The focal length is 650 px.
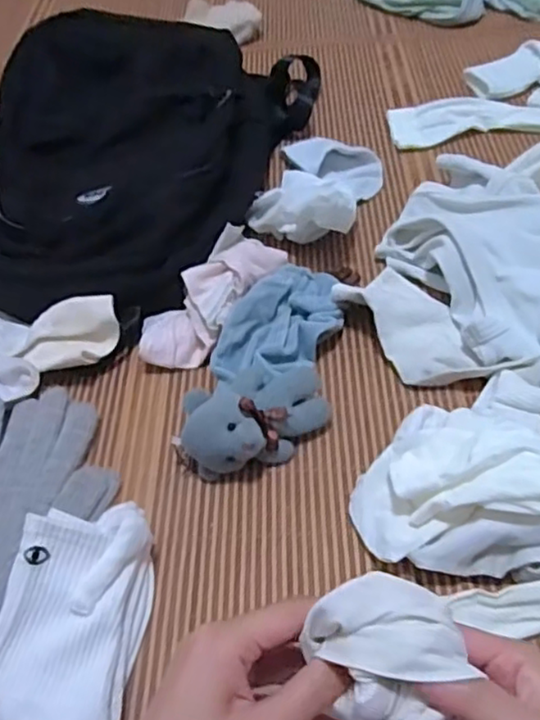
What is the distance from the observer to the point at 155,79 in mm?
733

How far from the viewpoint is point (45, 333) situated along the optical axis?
1.778 ft

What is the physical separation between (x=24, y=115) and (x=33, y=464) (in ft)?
1.409

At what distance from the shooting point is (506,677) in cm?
27.4

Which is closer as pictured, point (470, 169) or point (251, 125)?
point (470, 169)

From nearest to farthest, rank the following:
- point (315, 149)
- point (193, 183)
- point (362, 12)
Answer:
point (193, 183)
point (315, 149)
point (362, 12)

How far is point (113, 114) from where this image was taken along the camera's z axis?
713 millimetres

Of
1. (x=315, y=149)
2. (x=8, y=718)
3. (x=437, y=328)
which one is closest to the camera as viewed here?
(x=8, y=718)

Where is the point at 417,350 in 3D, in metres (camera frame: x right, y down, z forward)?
(0.117, -0.007, 0.514)

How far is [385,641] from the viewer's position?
0.852 ft

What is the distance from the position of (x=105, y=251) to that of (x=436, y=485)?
0.349 meters

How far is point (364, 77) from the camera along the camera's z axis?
818 mm

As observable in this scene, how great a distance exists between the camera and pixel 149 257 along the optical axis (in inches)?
21.83

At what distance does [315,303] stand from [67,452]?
0.758 ft

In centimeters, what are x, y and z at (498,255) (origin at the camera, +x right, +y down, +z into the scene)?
(18.6, -8.4, 53.0)

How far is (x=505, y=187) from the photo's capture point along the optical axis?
581 millimetres

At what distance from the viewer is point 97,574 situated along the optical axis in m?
0.387

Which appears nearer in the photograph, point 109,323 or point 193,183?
point 109,323

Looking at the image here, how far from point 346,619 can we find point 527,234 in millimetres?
382

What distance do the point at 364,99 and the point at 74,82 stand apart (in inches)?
13.24

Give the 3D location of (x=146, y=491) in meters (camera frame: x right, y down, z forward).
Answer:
(-0.090, 0.096, 0.466)

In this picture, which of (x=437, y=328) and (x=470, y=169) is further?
(x=470, y=169)

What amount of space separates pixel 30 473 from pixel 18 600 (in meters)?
0.113
